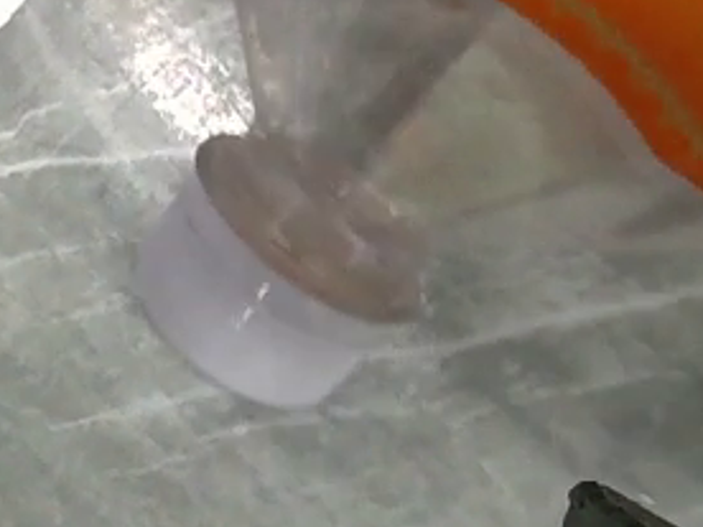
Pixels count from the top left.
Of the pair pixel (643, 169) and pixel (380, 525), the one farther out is pixel (380, 525).
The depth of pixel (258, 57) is 0.168 metres.
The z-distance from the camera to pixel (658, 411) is 0.172 metres.
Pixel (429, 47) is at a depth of 0.162 metres.
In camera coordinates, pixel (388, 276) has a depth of 0.174 metres.
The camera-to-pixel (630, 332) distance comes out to 0.169 metres.
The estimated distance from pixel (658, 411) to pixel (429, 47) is 0.066 metres.
